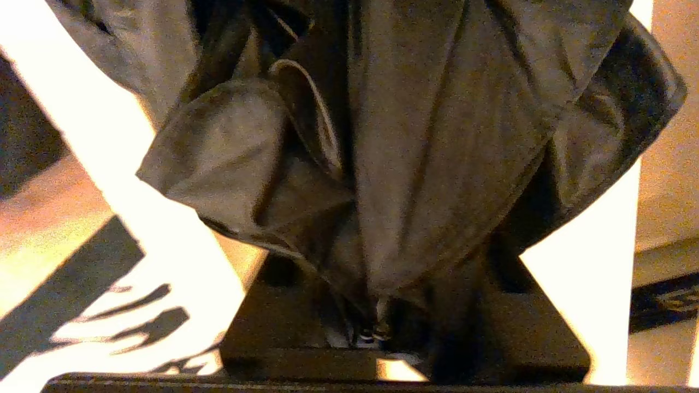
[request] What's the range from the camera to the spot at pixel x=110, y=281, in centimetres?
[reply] 60.3 centimetres.
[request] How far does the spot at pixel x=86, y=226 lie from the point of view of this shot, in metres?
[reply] 0.552 metres.
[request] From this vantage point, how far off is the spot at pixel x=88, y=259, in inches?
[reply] 22.8 inches.
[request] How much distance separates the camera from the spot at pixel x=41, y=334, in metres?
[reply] 0.610 metres.
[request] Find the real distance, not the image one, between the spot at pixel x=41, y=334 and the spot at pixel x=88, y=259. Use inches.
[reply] 6.9 inches.
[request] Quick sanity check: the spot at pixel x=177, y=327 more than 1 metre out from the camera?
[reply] No.
